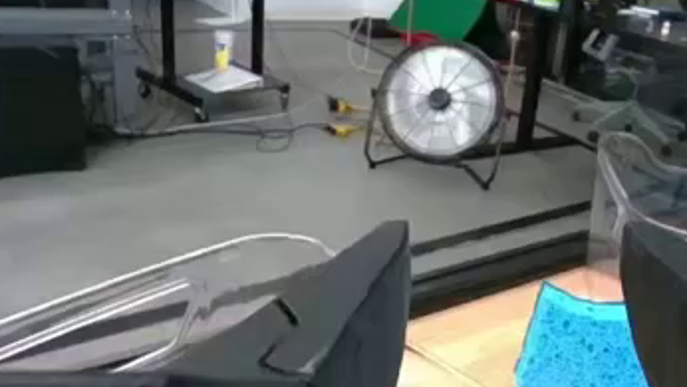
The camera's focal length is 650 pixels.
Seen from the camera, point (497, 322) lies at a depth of 0.41 m.
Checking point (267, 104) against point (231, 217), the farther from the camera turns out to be point (267, 104).
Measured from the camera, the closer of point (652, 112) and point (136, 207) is point (136, 207).
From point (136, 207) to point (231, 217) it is 0.30 m.
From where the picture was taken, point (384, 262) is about 0.09 m away.
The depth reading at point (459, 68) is 2.31 m.
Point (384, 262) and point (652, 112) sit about 3.19 m from each other.
